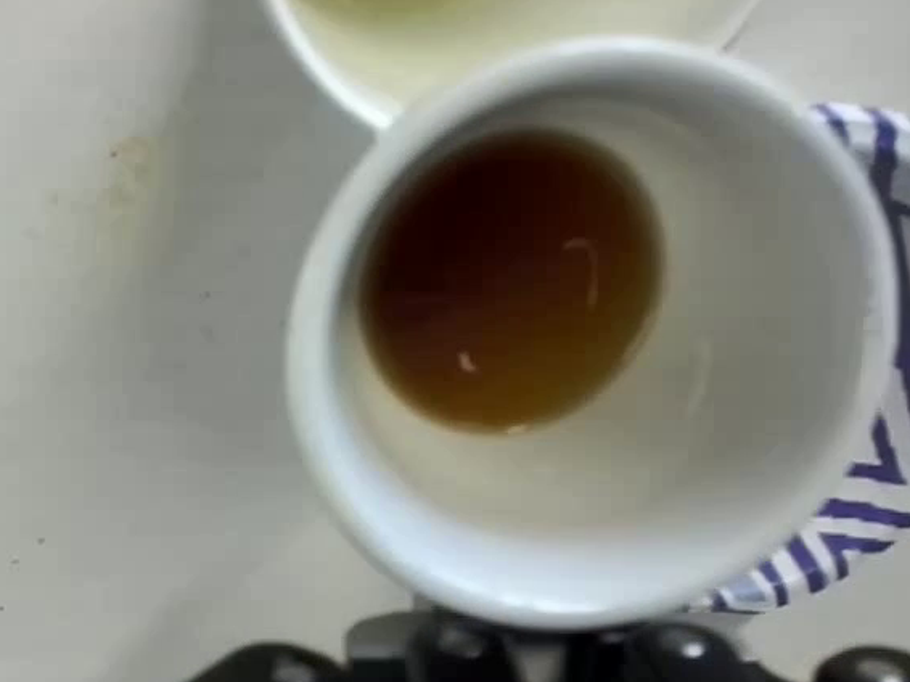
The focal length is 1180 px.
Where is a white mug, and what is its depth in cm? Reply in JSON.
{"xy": [566, 526], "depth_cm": 15.0}
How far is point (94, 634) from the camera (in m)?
0.366
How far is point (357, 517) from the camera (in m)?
0.129
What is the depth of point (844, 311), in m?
0.129
